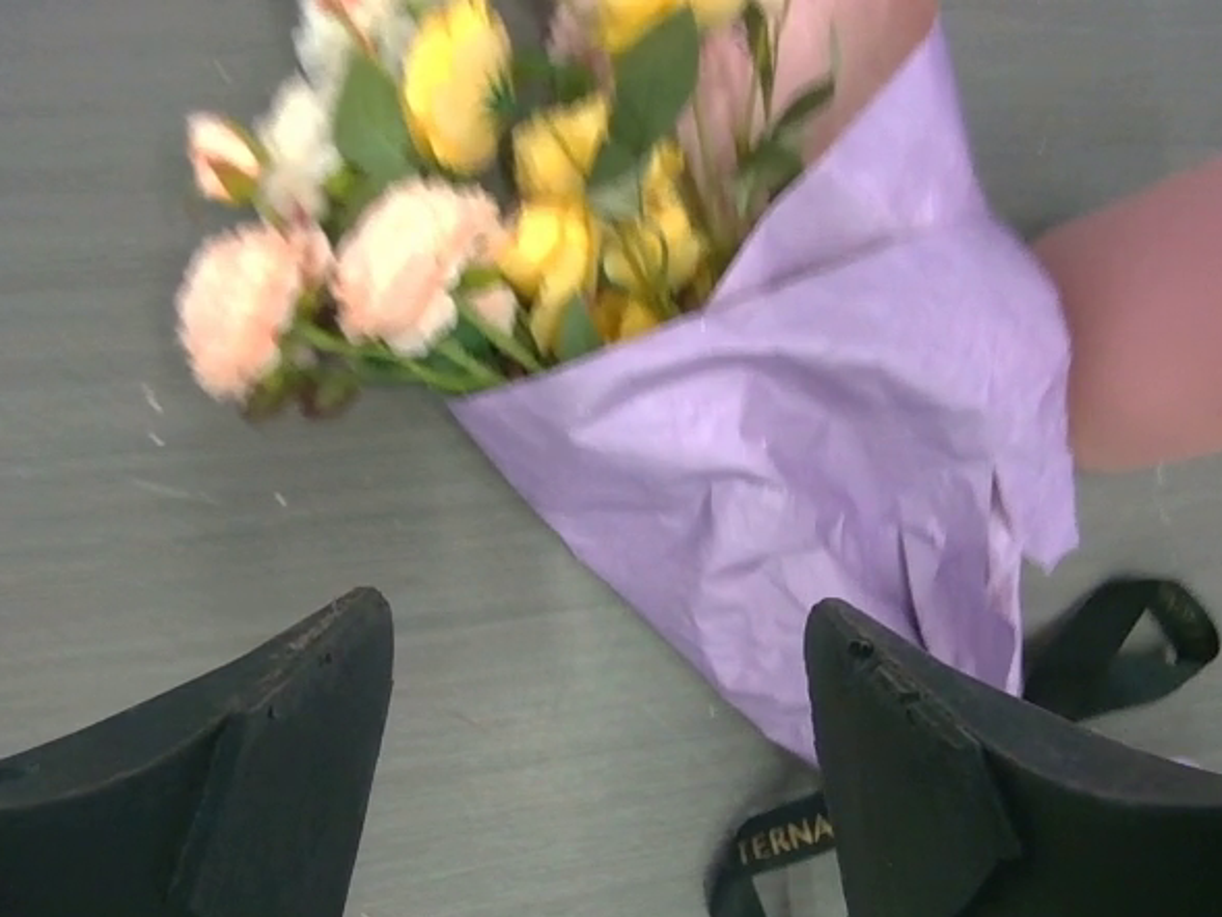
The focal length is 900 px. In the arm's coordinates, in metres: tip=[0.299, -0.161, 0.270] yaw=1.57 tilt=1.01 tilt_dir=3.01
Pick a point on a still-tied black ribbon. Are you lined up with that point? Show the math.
Still-tied black ribbon: at (1090, 679)
Where the gripper would land, going straight down: (490, 613)
Error right in the picture ≈ 0.275 m
Error up in the picture ≈ -0.030 m
Picture right, in the arm's axes = (cos(yaw), sin(yaw)) = (cos(1.57), sin(1.57)) = (0.001, 1.000)
Picture up, in the arm's axes = (-sin(yaw), cos(yaw)) = (-1.000, 0.001)
Move = error right × picture right + error up × picture up = 0.275 × (0.001, 1.000) + (-0.030) × (-1.000, 0.001) = (0.030, 0.275) m
Target = tip + move = (0.299, -0.161) + (0.030, 0.275) = (0.329, 0.114) m
Length of the move = √(0.030² + 0.275²) = 0.277 m
Lined up (within 0.02 m)? 0.277 ≥ 0.02, so no
